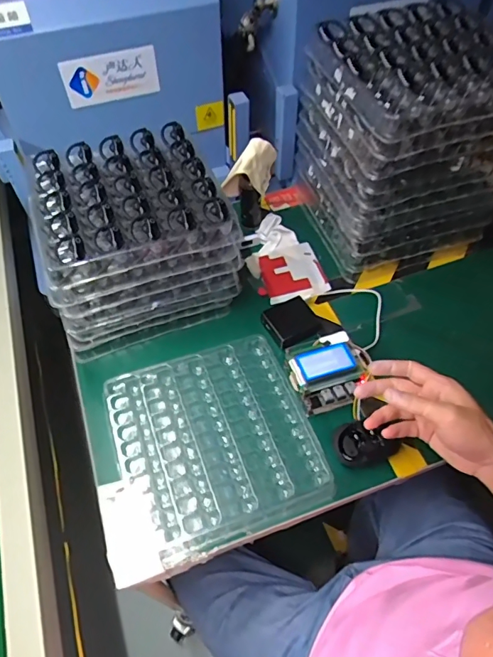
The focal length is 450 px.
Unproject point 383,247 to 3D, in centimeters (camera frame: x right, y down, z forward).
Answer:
(22.6, -13.4, 76.2)

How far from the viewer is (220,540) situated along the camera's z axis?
0.540m

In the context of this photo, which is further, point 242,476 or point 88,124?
point 88,124

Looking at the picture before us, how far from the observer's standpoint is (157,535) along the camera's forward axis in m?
0.538

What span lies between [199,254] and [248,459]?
0.284m

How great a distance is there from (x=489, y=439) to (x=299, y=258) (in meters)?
0.462

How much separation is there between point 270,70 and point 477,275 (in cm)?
58.6

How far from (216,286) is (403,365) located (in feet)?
0.982

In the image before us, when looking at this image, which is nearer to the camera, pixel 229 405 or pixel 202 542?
pixel 202 542

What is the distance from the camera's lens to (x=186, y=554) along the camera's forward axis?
1.743ft

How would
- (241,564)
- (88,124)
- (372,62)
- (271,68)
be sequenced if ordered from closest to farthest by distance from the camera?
(372,62) → (241,564) → (88,124) → (271,68)

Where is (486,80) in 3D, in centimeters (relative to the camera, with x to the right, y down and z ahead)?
(30.7, -31.6, 60.2)

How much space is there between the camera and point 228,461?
593mm

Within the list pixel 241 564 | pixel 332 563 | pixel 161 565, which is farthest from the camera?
pixel 332 563

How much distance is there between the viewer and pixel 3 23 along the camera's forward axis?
68.9cm

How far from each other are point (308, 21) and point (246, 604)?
0.938 metres

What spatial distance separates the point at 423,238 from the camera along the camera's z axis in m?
0.772

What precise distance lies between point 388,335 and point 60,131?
665mm

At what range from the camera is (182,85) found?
0.837 meters

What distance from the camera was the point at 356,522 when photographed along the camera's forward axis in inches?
40.01

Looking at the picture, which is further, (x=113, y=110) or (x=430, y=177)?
(x=113, y=110)

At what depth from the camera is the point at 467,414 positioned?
1.513ft

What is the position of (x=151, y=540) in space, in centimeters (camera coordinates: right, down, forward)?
(-11.5, 25.8, 53.7)
